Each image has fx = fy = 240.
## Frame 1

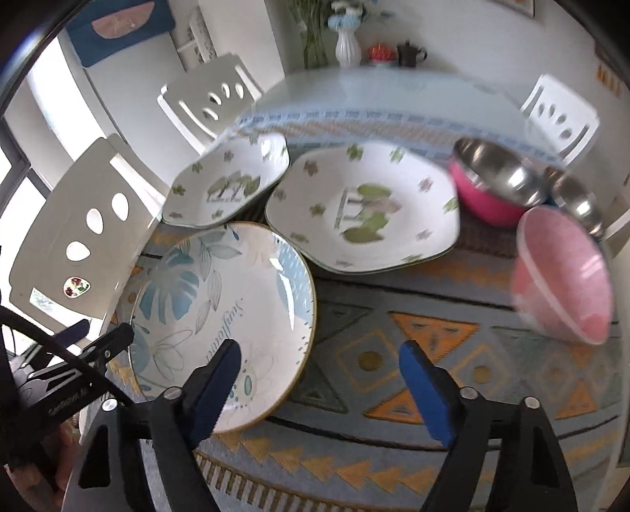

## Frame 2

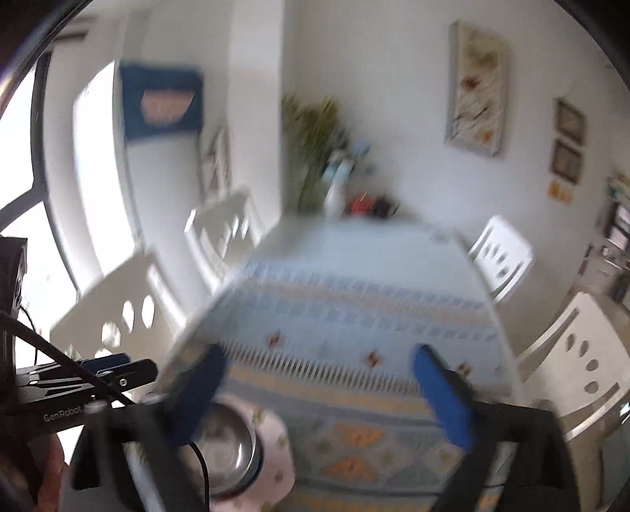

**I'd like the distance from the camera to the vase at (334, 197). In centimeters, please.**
100.0

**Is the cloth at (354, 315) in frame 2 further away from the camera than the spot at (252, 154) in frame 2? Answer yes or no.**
no

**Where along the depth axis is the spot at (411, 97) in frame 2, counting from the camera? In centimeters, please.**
75.7

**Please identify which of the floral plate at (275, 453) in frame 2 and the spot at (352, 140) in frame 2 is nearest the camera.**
floral plate at (275, 453) in frame 2

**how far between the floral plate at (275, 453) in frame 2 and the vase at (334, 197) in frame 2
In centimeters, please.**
95.5

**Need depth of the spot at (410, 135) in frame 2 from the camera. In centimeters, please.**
86.0

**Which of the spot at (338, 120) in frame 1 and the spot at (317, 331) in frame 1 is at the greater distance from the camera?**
spot at (338, 120) in frame 1

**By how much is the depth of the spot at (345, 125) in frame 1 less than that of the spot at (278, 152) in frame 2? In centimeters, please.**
50.7

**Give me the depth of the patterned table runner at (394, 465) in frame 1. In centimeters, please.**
13.8

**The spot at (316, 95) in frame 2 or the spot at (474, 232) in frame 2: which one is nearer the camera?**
spot at (316, 95) in frame 2

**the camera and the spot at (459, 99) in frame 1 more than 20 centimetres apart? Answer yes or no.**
yes

